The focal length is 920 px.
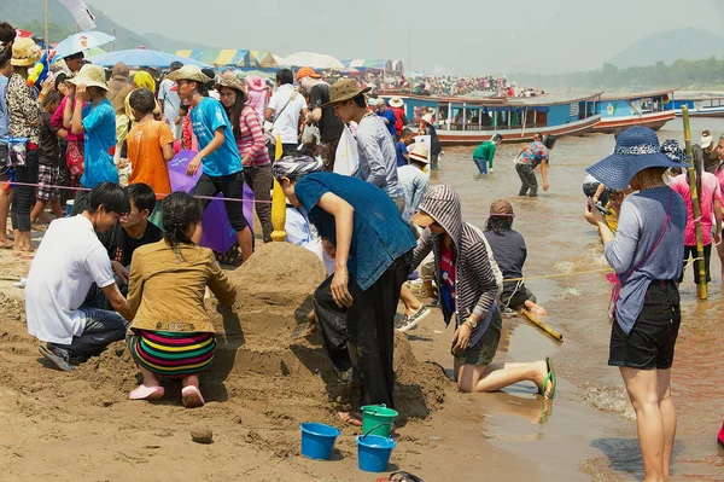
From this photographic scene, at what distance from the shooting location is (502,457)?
5461 mm

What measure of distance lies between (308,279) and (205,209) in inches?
121

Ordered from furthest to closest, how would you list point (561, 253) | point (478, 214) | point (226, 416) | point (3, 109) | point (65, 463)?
point (478, 214), point (561, 253), point (3, 109), point (226, 416), point (65, 463)

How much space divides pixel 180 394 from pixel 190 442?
1163 mm

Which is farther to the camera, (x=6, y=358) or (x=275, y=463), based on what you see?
(x=6, y=358)

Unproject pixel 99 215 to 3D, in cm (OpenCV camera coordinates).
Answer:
(-175, -17, 612)

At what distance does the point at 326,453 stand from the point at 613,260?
184 centimetres

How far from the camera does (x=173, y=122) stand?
1363 cm

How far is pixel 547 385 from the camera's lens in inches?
268

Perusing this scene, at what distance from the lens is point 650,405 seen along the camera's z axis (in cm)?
494

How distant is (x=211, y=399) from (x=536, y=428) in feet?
7.07

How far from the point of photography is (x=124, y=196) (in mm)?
6184

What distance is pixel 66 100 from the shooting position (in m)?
9.49

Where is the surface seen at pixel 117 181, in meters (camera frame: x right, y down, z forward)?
(-2.42, -0.59, 9.09)

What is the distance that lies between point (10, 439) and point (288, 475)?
139 centimetres

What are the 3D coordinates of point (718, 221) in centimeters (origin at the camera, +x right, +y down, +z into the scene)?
(431, -23, 1111)

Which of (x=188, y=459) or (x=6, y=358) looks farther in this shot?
(x=6, y=358)

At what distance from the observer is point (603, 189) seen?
12.0 m

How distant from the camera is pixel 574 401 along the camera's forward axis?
22.7 feet

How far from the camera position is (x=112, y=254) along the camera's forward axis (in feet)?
22.7

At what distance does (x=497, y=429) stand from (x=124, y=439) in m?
2.47

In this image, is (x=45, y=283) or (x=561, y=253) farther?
(x=561, y=253)

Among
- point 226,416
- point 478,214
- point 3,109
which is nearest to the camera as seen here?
point 226,416
